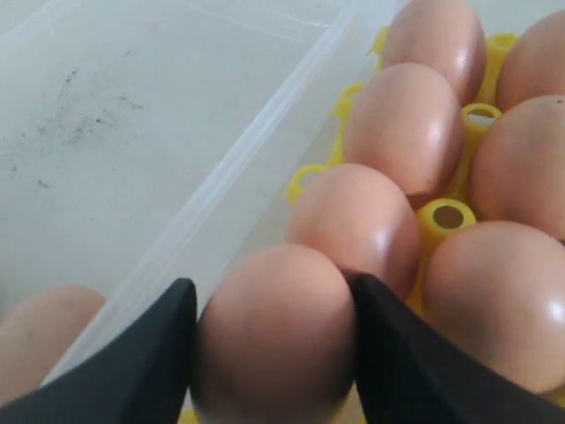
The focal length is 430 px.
What's the straight-line gap from fingertip to the brown egg @ (275, 344) in centimeters? Number only.
2.9

